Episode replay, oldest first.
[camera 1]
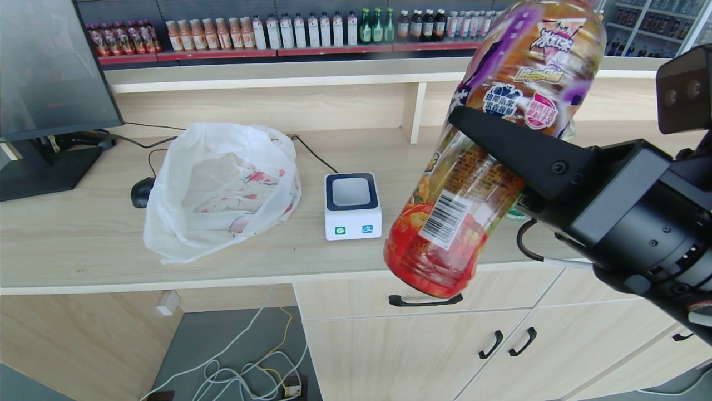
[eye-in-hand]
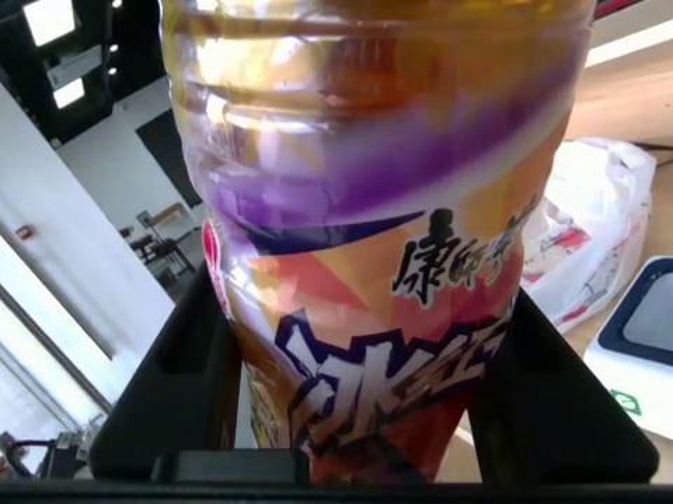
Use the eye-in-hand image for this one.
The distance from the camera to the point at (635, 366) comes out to 32 centimetres.
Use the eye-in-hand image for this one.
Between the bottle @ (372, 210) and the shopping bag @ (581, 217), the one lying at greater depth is the shopping bag.
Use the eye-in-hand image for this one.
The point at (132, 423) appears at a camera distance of 7 centimetres.
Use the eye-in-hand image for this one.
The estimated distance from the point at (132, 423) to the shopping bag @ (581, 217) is 61 centimetres.
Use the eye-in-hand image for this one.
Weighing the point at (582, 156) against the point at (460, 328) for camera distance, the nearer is the point at (460, 328).
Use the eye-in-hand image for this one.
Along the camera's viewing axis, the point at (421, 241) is 7 centimetres out.
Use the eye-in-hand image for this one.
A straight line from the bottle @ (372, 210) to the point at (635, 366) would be 33 centimetres long.
